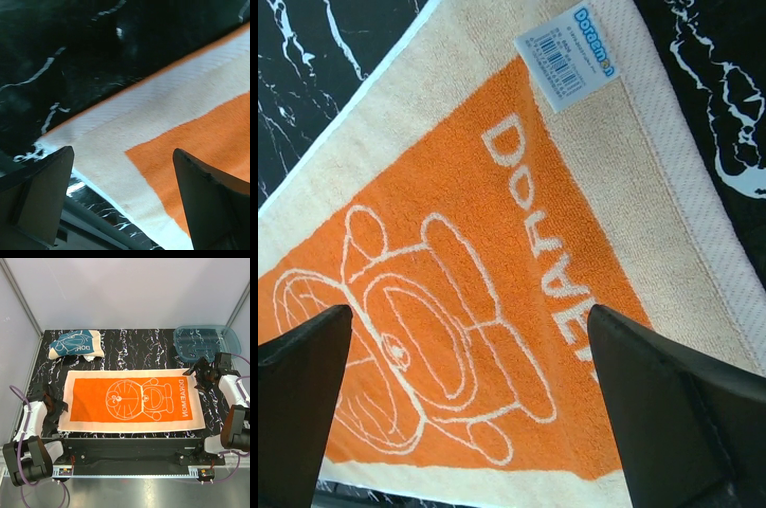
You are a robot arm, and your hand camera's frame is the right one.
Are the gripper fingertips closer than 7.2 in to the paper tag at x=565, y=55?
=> Yep
